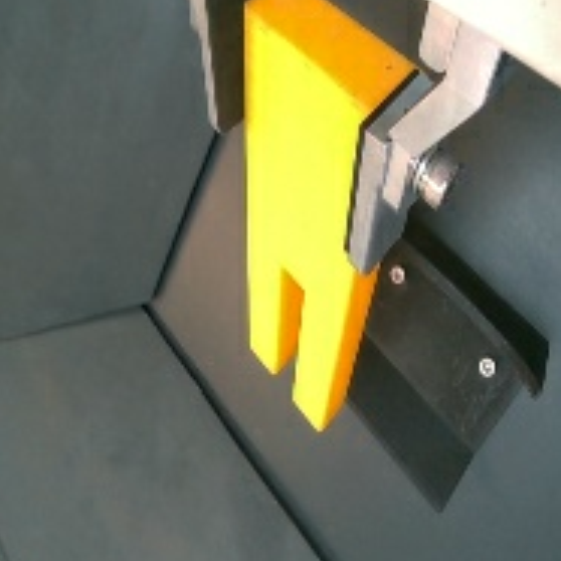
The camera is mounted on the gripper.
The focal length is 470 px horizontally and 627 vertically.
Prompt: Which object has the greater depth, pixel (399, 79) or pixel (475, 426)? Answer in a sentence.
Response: Given pixel (399, 79) and pixel (475, 426), the farther one from the lens is pixel (475, 426).

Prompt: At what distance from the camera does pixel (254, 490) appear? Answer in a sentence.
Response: From the lens, pixel (254, 490) is about 43 centimeters away.

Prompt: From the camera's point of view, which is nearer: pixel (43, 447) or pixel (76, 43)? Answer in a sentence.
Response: Between pixel (76, 43) and pixel (43, 447), the nearer to the camera turns out to be pixel (76, 43).

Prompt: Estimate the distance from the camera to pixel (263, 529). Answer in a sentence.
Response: Pixel (263, 529) lies at roughly 42 centimeters from the camera.

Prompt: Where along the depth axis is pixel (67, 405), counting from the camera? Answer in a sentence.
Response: Measured from the camera, pixel (67, 405) is 46 centimeters away.

